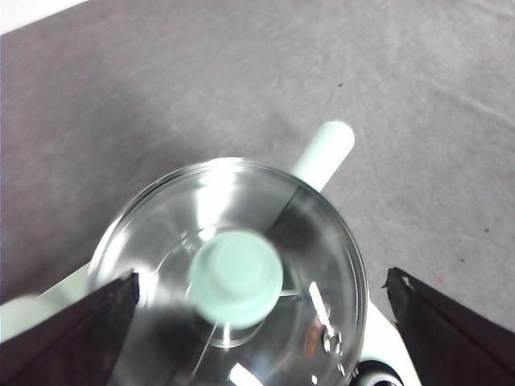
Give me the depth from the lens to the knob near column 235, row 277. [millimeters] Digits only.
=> 170
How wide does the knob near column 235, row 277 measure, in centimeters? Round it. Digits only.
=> 5
